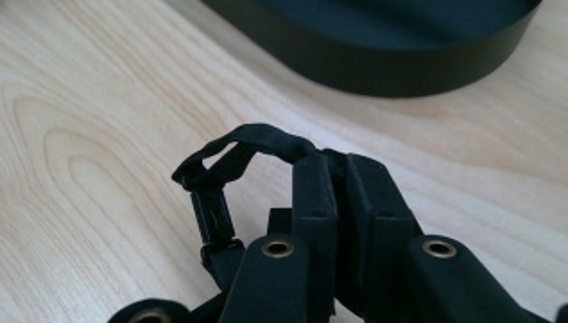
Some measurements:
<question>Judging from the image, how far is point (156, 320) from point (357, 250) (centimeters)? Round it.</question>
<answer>Just about 4 centimeters.</answer>
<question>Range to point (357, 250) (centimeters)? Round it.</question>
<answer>I'd say 8 centimeters.</answer>
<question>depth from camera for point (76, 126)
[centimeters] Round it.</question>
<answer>About 18 centimeters.</answer>
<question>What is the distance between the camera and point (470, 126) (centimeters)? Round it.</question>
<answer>Maybe 17 centimeters.</answer>
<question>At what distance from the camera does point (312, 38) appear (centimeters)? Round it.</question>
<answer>Roughly 16 centimeters.</answer>
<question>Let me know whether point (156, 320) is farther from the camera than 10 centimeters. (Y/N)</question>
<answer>N</answer>
